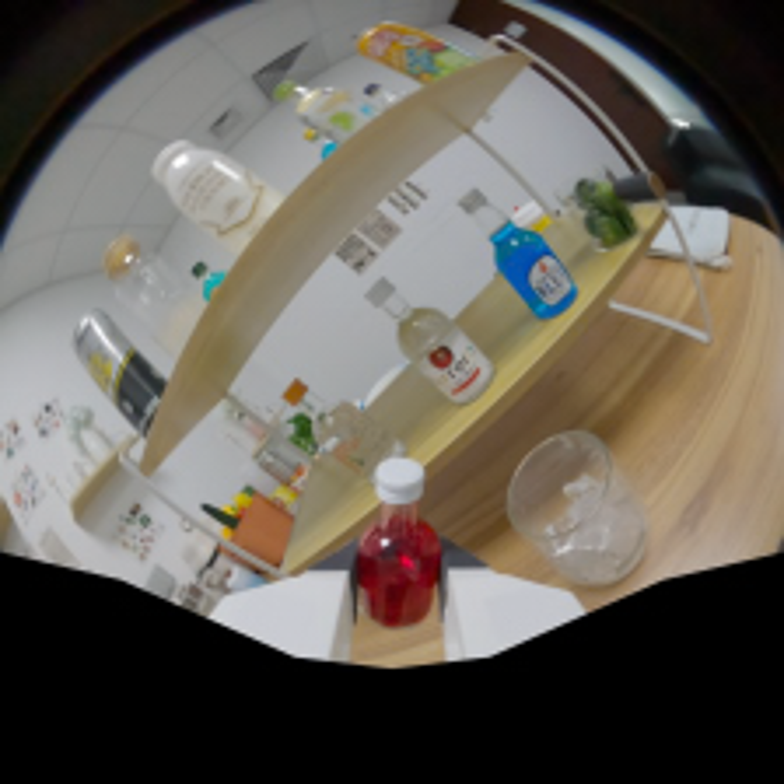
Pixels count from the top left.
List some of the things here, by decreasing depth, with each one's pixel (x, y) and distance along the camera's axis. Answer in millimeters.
wooden two-tier shelf: [267, 274]; 182 mm
clear liquor bottle: [432, 341]; 182 mm
clear glass cup: [568, 495]; 177 mm
clear glass cup: [568, 211]; 170 mm
blue liquid bottle: [526, 260]; 163 mm
white milk bottle: [218, 194]; 135 mm

